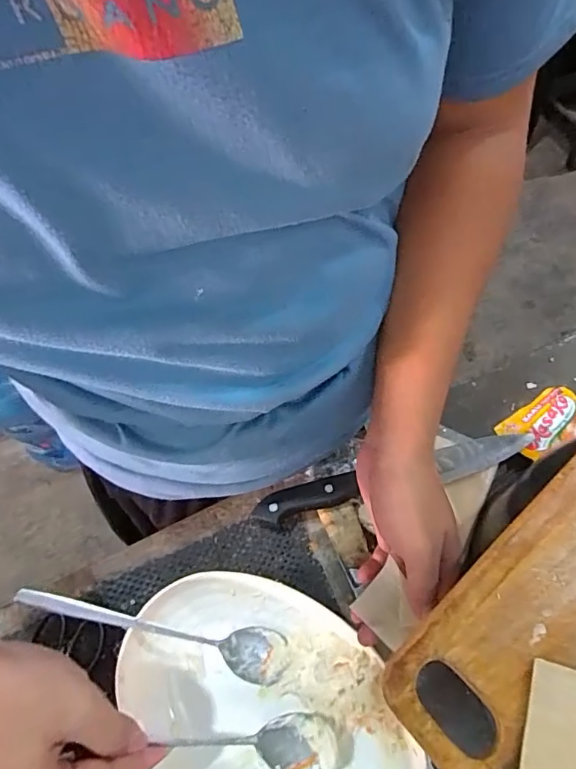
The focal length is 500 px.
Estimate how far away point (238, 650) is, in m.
0.36
